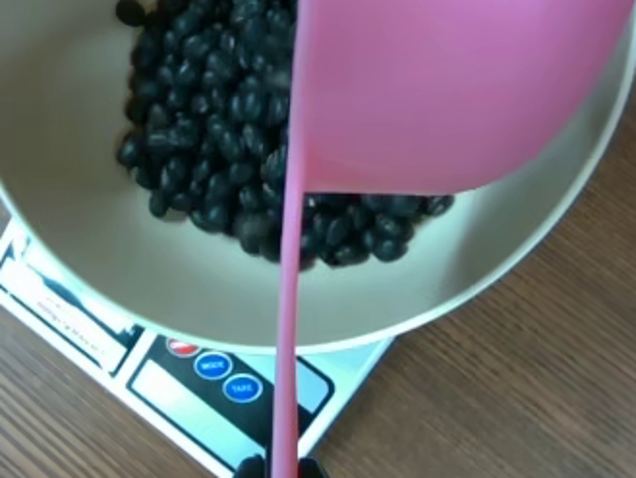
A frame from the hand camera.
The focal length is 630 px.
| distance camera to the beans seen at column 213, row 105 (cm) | 20.0 |
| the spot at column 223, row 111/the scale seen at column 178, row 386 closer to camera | spot at column 223, row 111 |
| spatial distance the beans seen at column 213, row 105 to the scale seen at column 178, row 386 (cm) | 11.1 |
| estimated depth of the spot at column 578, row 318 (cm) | 24.0 |
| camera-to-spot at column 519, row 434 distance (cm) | 24.3 |
